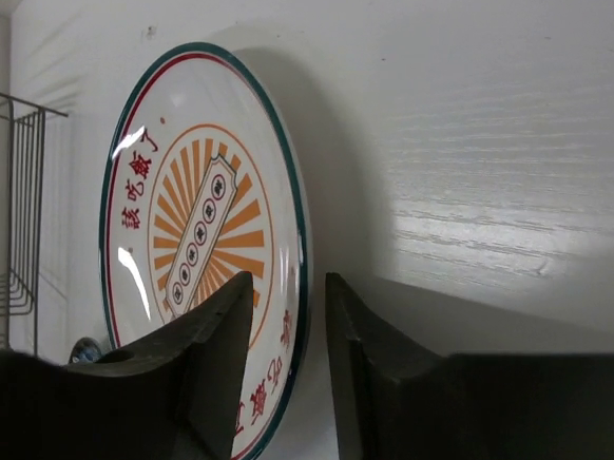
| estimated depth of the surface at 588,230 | 9.4 centimeters |
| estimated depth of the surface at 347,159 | 14.6 centimeters |
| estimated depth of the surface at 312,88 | 15.9 centimeters |
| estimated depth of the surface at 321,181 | 15.6 centimeters |
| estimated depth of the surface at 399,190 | 13.1 centimeters |
